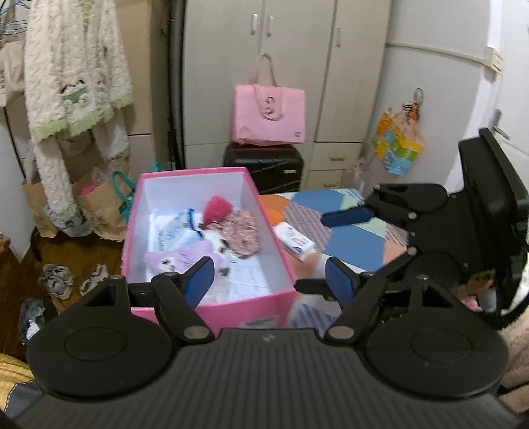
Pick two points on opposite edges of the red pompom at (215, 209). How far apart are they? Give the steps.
Physical span ≈ 6.6 cm
Edges: (203, 223), (226, 199)
Apparent span = sqrt((226 - 203)^2 + (223 - 199)^2) = 33 px
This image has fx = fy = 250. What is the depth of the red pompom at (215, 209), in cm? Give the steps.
Depth = focal length * physical span / apparent span = 250 * 6.6 / 33 = 50.0 cm
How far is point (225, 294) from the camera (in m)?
0.332
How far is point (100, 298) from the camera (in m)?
0.072
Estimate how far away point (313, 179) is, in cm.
146.4
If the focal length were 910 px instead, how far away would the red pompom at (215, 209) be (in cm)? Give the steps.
Depth = focal length * physical span / apparent span = 910 * 6.6 / 33 = 182.0 cm
